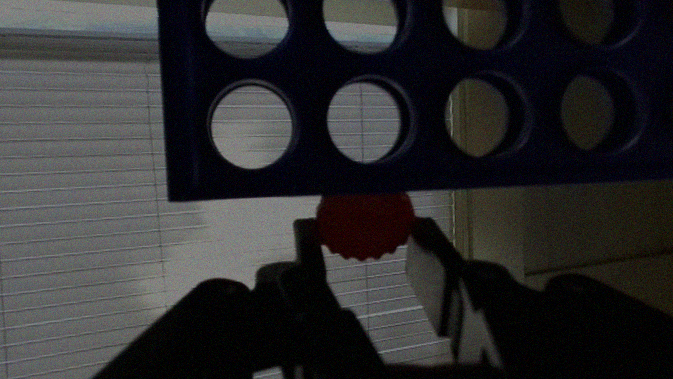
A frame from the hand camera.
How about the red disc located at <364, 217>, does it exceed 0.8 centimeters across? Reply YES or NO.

YES

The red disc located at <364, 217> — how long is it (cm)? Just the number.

2.9

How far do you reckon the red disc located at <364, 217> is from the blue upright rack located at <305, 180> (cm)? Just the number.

2.2

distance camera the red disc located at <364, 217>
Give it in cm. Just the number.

15.3

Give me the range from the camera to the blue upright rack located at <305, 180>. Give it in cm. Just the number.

14.7

